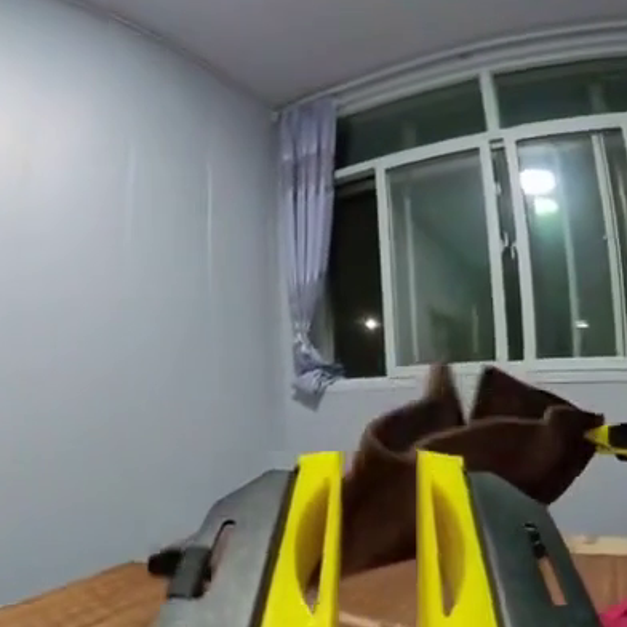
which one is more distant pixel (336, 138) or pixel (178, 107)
Pixel (336, 138)
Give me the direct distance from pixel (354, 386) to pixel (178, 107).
About 2.26 metres
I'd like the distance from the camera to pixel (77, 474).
About 1.99 metres
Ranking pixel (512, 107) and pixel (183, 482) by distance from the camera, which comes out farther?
Pixel (512, 107)
